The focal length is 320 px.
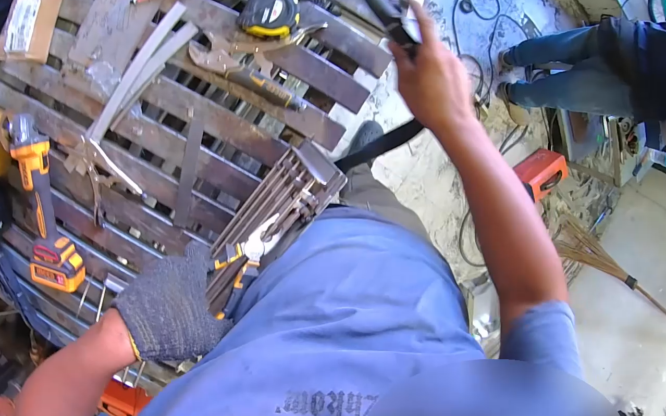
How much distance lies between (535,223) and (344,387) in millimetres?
275

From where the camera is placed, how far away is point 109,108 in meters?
0.435

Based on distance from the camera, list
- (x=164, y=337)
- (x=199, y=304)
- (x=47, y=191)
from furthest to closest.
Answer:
(x=47, y=191), (x=199, y=304), (x=164, y=337)

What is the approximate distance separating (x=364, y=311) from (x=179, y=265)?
191 mm

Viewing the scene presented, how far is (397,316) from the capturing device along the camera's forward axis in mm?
287

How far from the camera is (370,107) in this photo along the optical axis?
1.378m

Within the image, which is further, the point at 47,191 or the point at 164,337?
the point at 47,191

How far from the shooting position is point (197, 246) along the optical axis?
1.087 ft

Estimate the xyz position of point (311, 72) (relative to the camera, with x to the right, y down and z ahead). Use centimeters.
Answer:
(-2.9, -22.1, 48.9)

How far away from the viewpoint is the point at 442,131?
0.362 m

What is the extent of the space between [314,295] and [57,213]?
0.581m

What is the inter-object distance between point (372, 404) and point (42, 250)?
24.92 inches

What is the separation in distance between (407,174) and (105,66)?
134.3 centimetres

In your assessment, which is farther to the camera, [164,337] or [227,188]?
[227,188]

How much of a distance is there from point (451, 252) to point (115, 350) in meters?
1.695

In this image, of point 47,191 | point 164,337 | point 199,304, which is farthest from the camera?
point 47,191

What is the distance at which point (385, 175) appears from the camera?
1.487 m

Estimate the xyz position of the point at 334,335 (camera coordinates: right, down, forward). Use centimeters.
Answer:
(0.4, 11.3, 27.1)

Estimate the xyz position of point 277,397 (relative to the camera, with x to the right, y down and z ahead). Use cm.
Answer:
(-3.9, 15.0, 21.8)

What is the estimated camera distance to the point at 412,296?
0.303m

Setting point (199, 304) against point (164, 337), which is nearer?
point (164, 337)

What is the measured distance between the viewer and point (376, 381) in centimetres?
23.1

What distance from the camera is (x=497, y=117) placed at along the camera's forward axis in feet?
4.917
